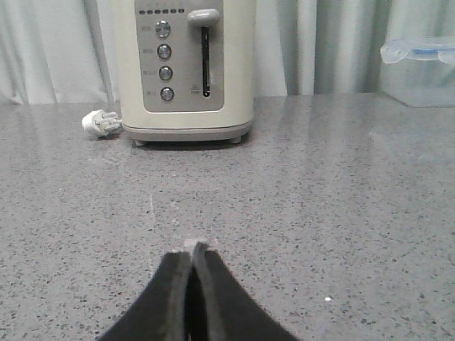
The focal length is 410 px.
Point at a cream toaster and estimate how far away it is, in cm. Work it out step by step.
Location: (187, 66)
Endpoints: (118, 72), (253, 72)
Size in pixels = 253 − 118 = 135 px
Real size ≈ 14.0 cm
Distance = focal length × real size / size in pixels = 410 × 14.0 / 135 = 42.5 cm
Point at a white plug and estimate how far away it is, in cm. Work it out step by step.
Location: (98, 125)
Endpoints: (99, 109), (104, 138)
Size in pixels = √((104 − 99)² + (138 − 109)²) = 29 px
Real size ≈ 3.4 cm
Distance = focal length × real size / size in pixels = 410 × 3.4 / 29 = 48.1 cm
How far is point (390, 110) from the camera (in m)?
0.556
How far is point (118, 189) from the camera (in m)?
0.371
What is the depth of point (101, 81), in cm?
67.6
